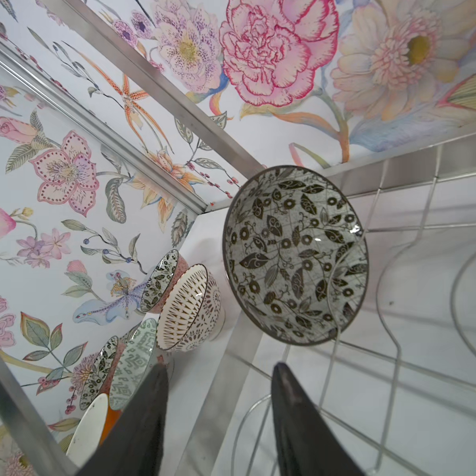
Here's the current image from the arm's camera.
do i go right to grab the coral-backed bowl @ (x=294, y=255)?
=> Yep
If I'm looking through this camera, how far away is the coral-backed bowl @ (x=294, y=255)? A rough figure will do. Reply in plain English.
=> In this image, the depth of the coral-backed bowl @ (x=294, y=255) is roughly 23 cm.
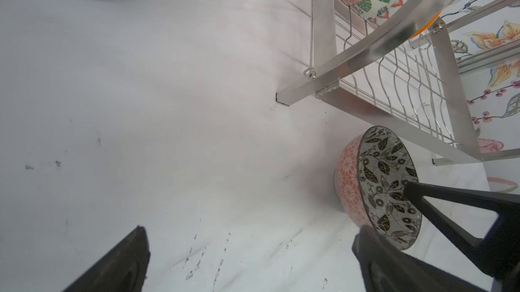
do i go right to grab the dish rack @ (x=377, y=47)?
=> Yep
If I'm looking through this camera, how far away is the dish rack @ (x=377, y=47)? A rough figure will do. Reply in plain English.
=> In this image, the depth of the dish rack @ (x=377, y=47) is roughly 16 cm.
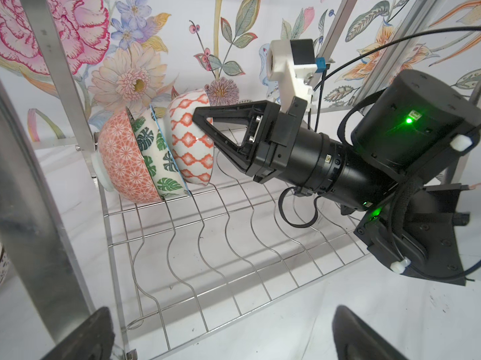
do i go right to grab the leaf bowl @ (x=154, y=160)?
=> Nope
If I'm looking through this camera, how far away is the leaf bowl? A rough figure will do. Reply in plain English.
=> In this image, the depth of the leaf bowl is roughly 25 cm.
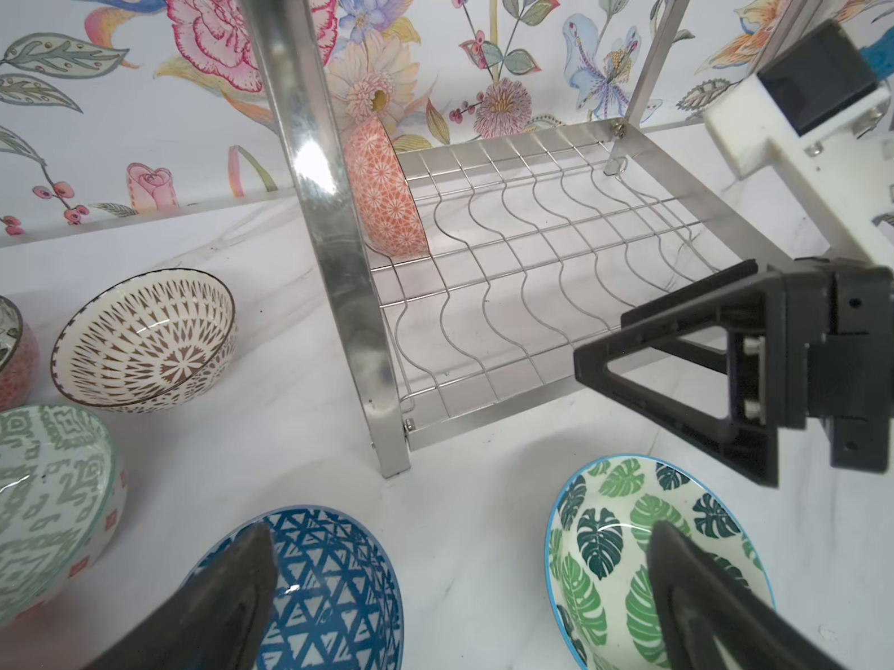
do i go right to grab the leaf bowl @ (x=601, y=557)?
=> Yep
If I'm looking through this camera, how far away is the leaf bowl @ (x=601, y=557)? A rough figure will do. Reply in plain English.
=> In this image, the depth of the leaf bowl @ (x=601, y=557) is roughly 25 cm.
